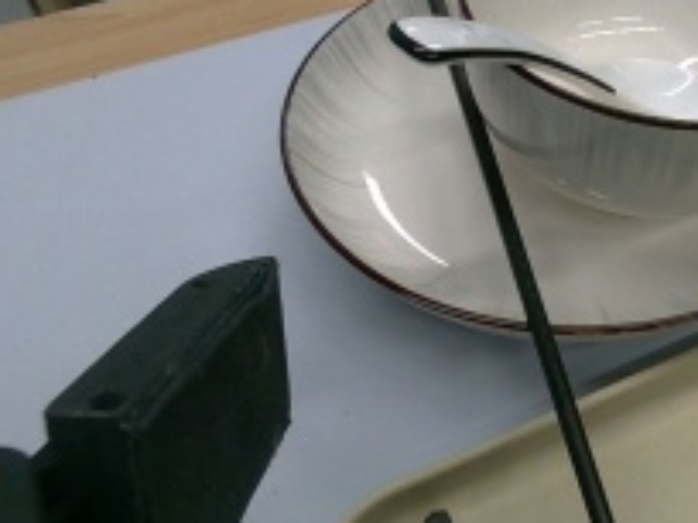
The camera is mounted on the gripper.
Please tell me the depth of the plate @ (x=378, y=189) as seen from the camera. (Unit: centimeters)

Approximately 24.8cm.

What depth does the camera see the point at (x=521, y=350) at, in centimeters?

Approximately 21.1cm.

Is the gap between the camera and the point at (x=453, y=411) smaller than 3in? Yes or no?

No.

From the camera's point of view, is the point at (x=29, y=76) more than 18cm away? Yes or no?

Yes.

